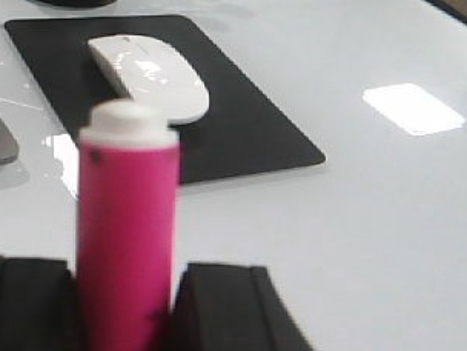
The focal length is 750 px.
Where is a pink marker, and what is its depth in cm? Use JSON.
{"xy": [128, 148], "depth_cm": 10.1}
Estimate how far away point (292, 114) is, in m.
0.541
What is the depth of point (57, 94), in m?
0.500
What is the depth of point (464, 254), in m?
0.446
